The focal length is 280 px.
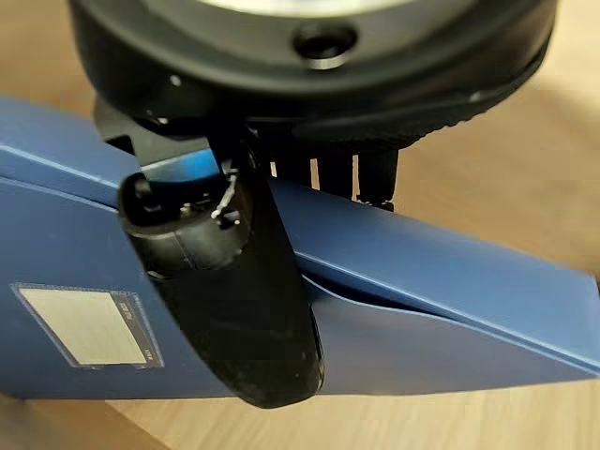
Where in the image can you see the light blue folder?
(449, 272)

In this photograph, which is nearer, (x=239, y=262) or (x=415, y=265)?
(x=239, y=262)

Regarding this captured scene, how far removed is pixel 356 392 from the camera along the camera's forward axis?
0.480 feet

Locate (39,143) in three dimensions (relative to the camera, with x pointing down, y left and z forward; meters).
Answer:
(-0.028, 0.079, 0.087)

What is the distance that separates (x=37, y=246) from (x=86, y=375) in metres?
0.101

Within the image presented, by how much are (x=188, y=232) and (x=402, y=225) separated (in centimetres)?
8.2

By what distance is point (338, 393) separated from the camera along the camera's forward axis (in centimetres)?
14.6

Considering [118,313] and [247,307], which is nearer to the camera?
[247,307]

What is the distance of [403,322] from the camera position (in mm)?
101

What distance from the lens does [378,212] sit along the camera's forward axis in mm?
109

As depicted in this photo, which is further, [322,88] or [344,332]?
[344,332]

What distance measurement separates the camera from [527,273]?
110 mm

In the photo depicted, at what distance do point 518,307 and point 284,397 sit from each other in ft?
0.285

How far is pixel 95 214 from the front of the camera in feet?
0.316

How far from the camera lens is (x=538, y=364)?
3.92 inches

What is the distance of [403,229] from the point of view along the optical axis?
110mm

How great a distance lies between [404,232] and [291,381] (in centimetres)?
6.6

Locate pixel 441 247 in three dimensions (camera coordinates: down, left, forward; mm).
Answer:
(5, -54, 110)
